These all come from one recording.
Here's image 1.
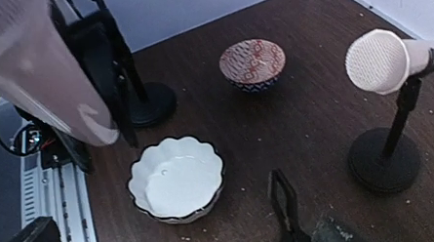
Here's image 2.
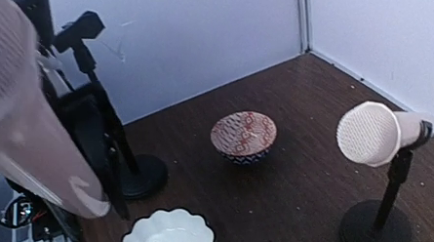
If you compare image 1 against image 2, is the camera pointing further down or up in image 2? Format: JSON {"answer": "up"}
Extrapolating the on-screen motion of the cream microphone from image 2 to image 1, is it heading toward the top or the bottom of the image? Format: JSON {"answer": "the top"}
